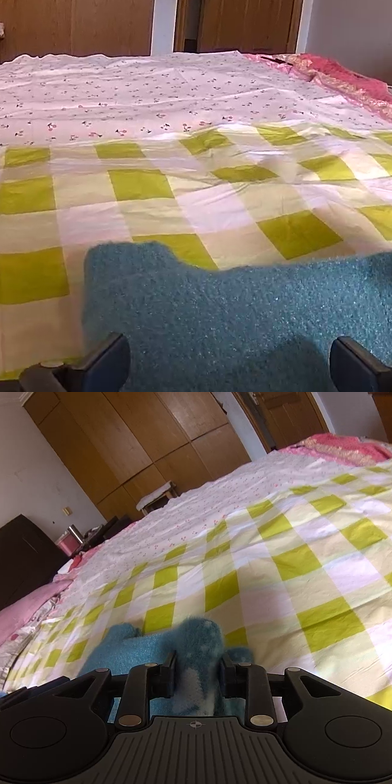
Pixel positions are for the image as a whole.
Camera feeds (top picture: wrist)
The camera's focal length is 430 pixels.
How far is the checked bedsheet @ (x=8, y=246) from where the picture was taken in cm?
31
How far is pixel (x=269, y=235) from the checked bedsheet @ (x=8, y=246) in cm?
21
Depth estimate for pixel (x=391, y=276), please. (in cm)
20
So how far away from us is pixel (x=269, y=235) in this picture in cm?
36
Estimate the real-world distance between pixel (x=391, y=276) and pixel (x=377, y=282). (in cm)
1
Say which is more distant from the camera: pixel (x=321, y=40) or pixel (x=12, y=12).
pixel (x=321, y=40)
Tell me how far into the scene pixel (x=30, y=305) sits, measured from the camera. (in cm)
26
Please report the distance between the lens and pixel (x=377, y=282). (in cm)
20
